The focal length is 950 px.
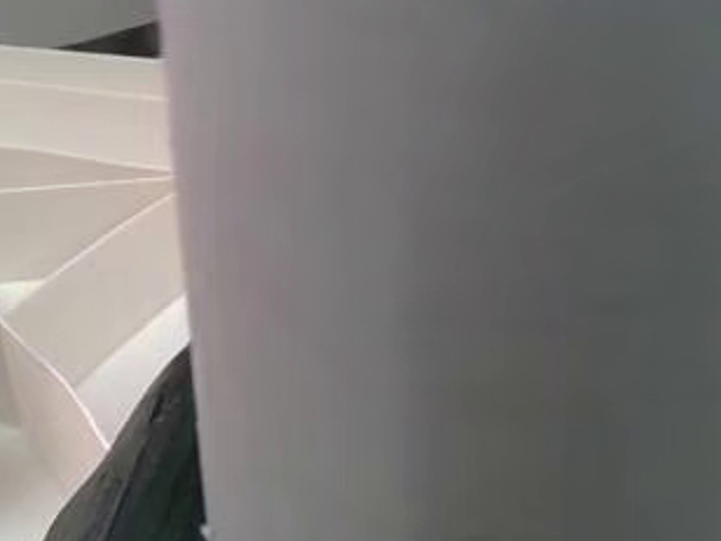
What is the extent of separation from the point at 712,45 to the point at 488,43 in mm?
10

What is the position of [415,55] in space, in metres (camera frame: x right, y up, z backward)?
(0.003, 0.011, -0.046)

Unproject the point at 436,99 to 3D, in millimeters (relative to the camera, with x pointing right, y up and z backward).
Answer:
(4, 8, -46)

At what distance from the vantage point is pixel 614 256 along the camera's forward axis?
47 millimetres

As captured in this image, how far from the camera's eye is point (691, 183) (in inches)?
1.77

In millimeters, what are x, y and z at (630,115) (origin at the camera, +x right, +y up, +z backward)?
(13, 7, -44)

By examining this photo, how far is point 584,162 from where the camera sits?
0.045 metres

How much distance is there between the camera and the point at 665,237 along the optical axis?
0.151 ft

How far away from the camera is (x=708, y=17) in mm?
42

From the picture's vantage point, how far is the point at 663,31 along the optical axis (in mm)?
42

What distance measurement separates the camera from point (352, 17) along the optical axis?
4.8cm

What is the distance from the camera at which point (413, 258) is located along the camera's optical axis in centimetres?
5.0

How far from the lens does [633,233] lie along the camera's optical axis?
0.151 ft
